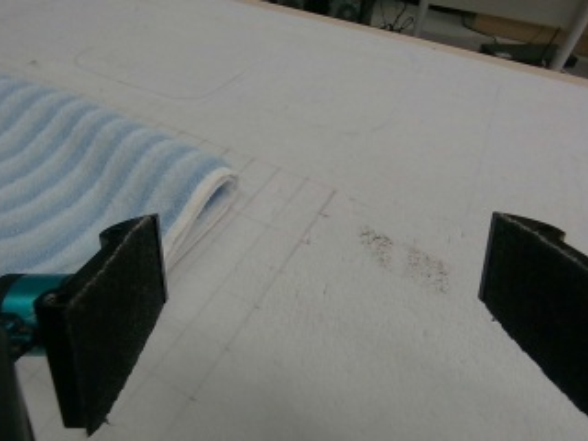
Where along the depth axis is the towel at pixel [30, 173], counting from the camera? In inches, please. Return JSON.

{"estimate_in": 8.8}

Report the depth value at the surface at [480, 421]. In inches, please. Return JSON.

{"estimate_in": 6.1}

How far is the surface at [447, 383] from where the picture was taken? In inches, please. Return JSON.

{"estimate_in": 6.5}

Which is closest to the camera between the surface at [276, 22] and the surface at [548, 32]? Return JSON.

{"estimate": "surface at [276, 22]"}

